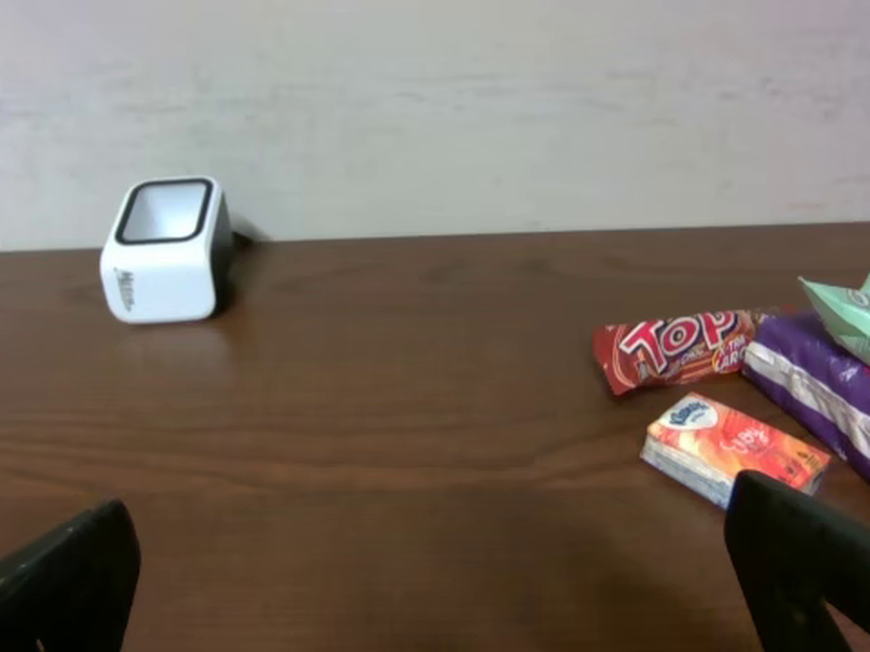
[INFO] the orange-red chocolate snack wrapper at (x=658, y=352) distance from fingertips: 30.7cm
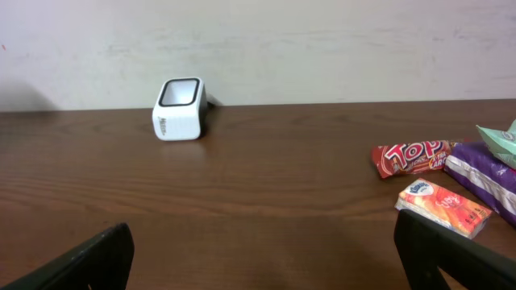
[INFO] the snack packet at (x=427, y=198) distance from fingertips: 27.0cm
